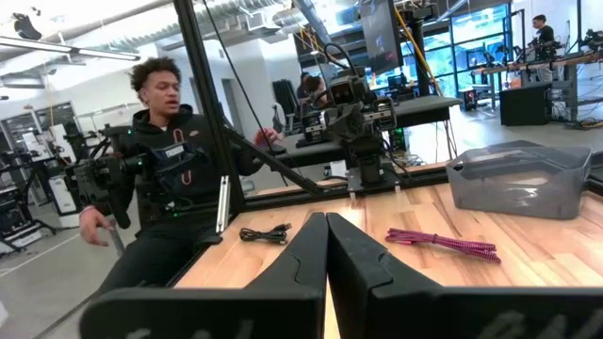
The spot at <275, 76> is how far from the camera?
5.31 metres.
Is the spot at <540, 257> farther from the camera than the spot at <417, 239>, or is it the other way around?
The spot at <417, 239>.
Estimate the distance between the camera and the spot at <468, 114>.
5.26 metres.
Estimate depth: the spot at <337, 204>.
0.73 metres.
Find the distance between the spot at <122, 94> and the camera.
4.85 metres.
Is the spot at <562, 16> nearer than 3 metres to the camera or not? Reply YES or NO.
NO.
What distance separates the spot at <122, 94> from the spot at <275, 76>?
2.50 metres.
